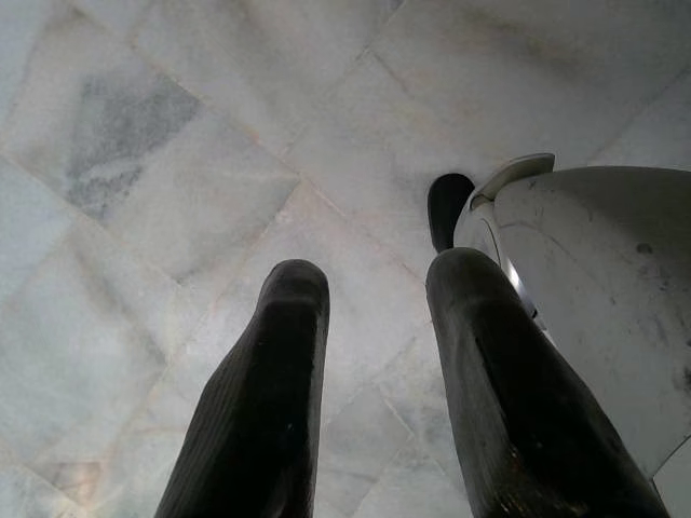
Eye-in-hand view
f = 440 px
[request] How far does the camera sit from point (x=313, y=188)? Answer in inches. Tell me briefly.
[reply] Maybe 25 inches.
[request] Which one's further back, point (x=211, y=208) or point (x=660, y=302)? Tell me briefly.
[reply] Point (x=211, y=208) is further away.
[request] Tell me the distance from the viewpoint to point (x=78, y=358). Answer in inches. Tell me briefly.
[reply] It's about 28 inches away.
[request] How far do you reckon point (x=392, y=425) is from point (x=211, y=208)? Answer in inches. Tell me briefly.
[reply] The distance is about 17 inches.
